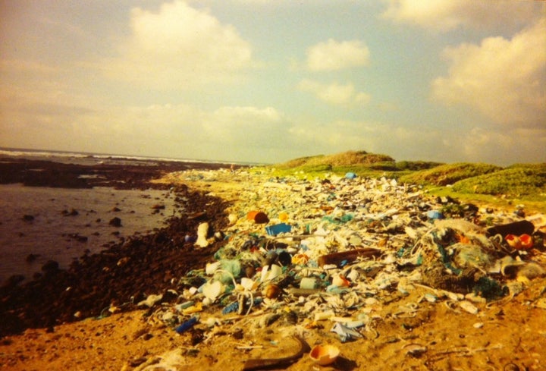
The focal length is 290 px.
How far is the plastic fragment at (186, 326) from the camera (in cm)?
484.4
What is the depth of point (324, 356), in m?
3.564
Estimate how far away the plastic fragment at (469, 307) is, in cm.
451.2
